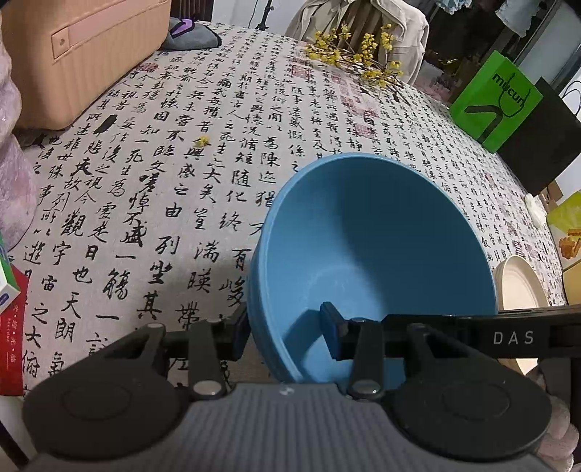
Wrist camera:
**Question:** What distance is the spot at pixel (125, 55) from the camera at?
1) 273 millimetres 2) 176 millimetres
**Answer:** 1

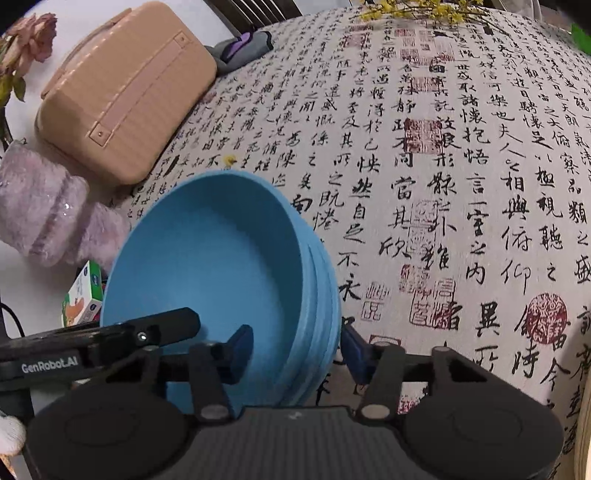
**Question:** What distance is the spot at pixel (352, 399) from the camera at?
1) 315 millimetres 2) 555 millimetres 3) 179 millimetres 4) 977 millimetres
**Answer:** 3

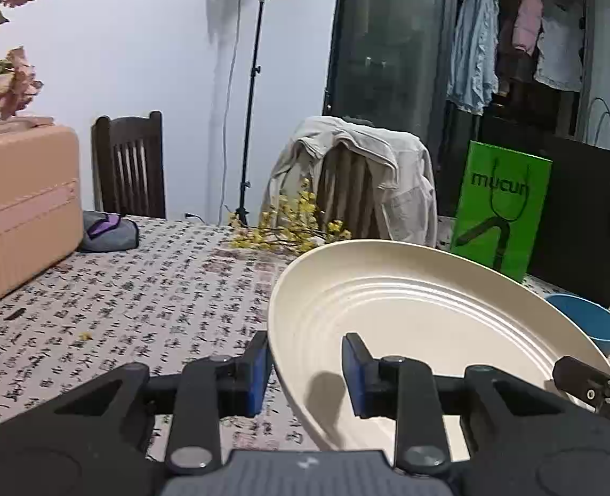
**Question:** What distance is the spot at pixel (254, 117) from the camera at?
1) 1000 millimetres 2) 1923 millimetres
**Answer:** 2

